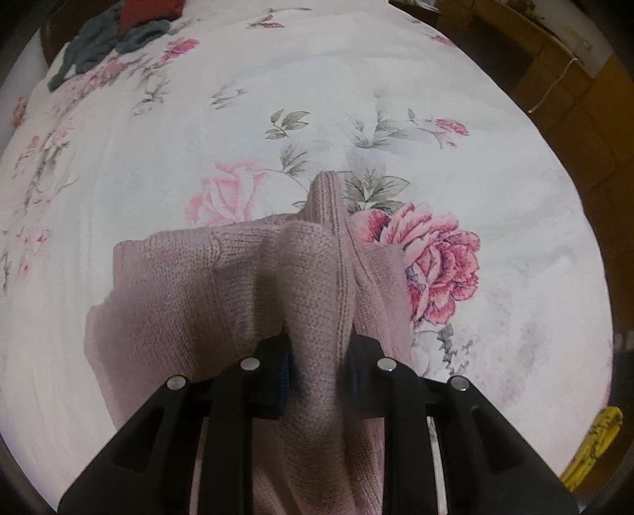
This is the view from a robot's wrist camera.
Camera-to-point at (x=427, y=296) range?
1. 46 mm
2. 181 mm
3. 92 mm
4. 359 mm
=> 2.
Distance from the point at (x=186, y=366) to the point at (x=264, y=245)?
1. 159 mm
2. 313 mm
3. 81 mm
=> 3.
What's the distance between the point at (x=502, y=280) and the point at (x=447, y=303)?
1. 161 mm
2. 74 mm
3. 350 mm
4. 34 mm
=> 2.
how far away is the point at (x=283, y=135) from the point at (x=427, y=296)
1. 204 mm
2. 408 mm
=> 1.
